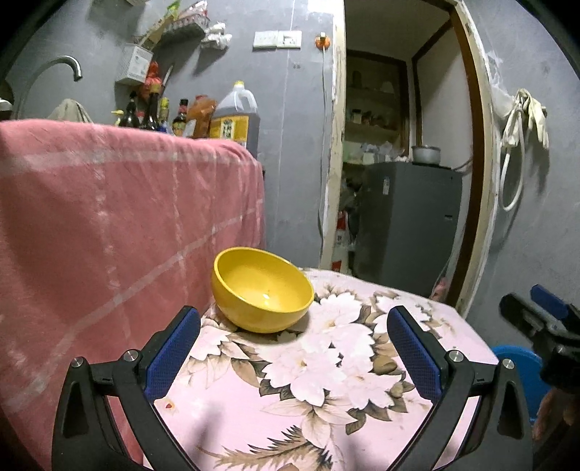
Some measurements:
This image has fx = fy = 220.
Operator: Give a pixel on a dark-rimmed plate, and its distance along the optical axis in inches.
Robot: no dark-rimmed plate in view
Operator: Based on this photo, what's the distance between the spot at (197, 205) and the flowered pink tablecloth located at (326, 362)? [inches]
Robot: 9.8 inches
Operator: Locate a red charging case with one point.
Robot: not in view
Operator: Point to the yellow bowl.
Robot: (263, 290)
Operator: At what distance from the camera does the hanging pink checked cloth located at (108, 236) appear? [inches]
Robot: 4.6 inches
